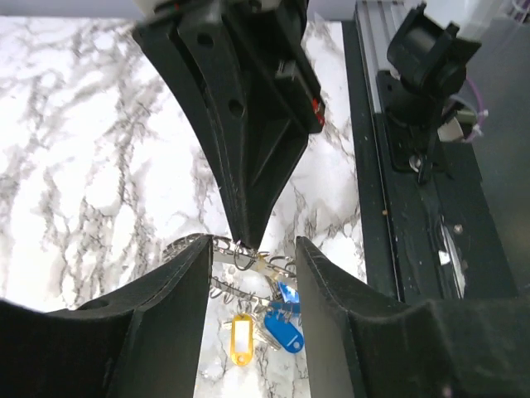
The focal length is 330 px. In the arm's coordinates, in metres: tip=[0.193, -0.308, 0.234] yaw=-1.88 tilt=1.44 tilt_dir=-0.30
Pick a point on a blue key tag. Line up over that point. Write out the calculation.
Blue key tag: at (284, 331)
Spot straight below the gripper: (268, 335)
Offset right in the picture ≈ 0.017 m
Offset up in the picture ≈ 0.002 m
Picture right, in the arm's axes = (cos(yaw), sin(yaw)) = (cos(-1.88), sin(-1.88)) = (-0.304, -0.953)
Picture up, in the arm's axes = (-sin(yaw), cos(yaw)) = (0.953, -0.304)
Move = offset right × picture right + offset up × picture up = 0.017 × (-0.304, -0.953) + 0.002 × (0.953, -0.304) = (-0.003, -0.017) m
New position = tip + move = (0.193, -0.308) + (-0.003, -0.017) = (0.190, -0.325) m
Length of the move = √((-0.003)² + (-0.017)²) = 0.017 m
Lined up to begin with (within 0.02 m)? 0.017 < 0.02, so yes
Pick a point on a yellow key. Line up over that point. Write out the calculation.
Yellow key: at (242, 344)
Spot straight below the gripper: (268, 335)
Offset right in the picture ≈ -0.026 m
Offset up in the picture ≈ -0.009 m
Picture right, in the arm's axes = (cos(yaw), sin(yaw)) = (cos(-1.88), sin(-1.88)) = (-0.304, -0.953)
Picture up, in the arm's axes = (-sin(yaw), cos(yaw)) = (0.953, -0.304)
Move = offset right × picture right + offset up × picture up = -0.026 × (-0.304, -0.953) + (-0.009) × (0.953, -0.304) = (-0.001, 0.028) m
New position = tip + move = (0.193, -0.308) + (-0.001, 0.028) = (0.192, -0.280) m
Length of the move = √((-0.001)² + 0.028²) = 0.028 m
Lined up to begin with (within 0.02 m)? 0.028 ≥ 0.02, so no
